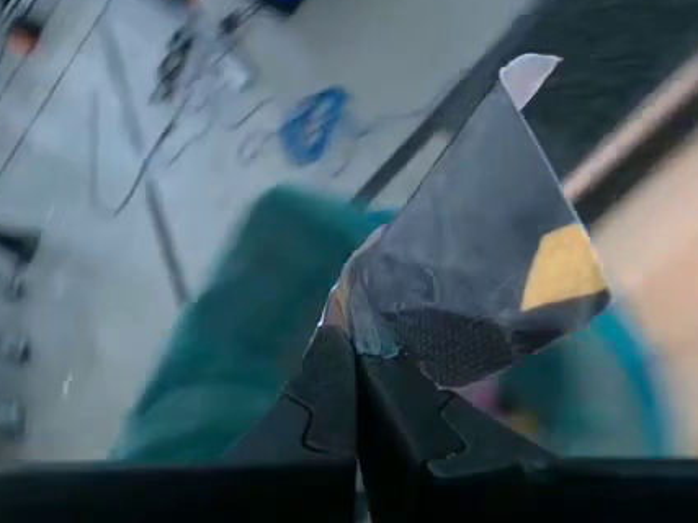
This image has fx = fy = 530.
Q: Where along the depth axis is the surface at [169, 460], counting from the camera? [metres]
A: It's 0.291 m away.
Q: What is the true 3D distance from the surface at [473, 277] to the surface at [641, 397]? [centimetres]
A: My estimate is 16.1 cm.
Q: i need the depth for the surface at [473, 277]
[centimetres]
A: Somewhere near 12.3 cm.
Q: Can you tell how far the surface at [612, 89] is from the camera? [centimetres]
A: Close to 65.0 cm.
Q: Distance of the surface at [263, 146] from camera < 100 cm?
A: no
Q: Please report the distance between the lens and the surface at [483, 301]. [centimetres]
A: Its depth is about 12.2 cm.
